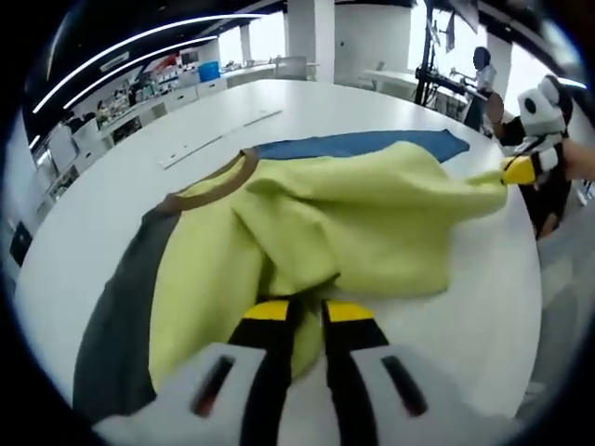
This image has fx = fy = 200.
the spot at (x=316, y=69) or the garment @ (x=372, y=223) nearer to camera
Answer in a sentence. The garment @ (x=372, y=223) is closer.
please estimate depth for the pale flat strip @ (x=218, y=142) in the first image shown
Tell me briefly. 31.1 cm.
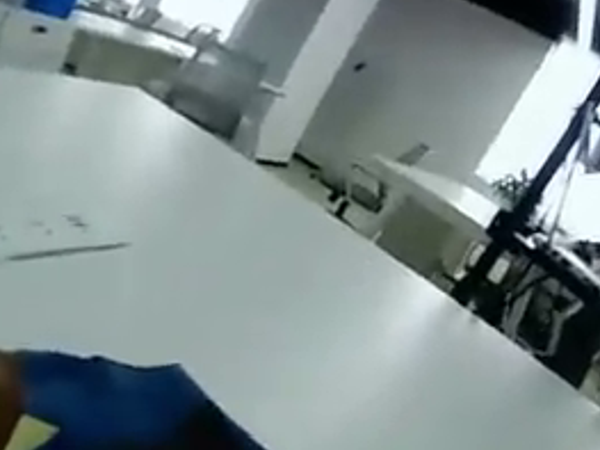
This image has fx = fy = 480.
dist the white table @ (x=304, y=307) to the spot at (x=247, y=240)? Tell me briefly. Roughly 12.1 cm.
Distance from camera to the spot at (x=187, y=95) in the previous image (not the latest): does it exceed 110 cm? yes
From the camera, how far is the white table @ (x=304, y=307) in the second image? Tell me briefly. Approximately 44.5 cm.
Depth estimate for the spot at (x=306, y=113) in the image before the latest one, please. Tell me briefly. About 39.1 cm.
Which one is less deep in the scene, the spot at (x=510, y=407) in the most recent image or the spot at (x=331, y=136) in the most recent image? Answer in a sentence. Pretty sure it's the spot at (x=510, y=407) in the most recent image.
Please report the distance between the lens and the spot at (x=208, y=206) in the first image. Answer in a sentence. The camera is 19.0 cm from the spot at (x=208, y=206) in the first image.
